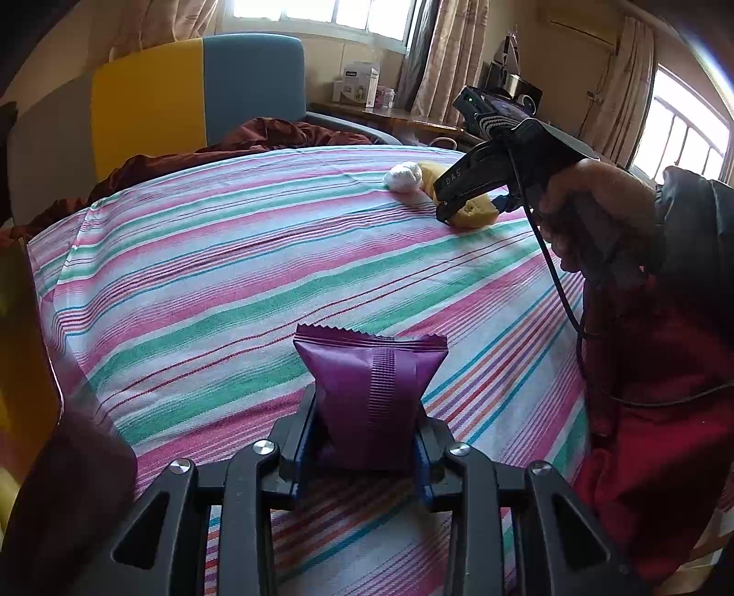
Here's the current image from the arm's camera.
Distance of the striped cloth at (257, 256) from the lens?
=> about 19.4 centimeters
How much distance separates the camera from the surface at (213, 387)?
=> about 11.9 centimeters
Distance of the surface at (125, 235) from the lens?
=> about 19.4 centimeters
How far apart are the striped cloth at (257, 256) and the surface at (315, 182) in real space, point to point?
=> about 16.9 centimeters
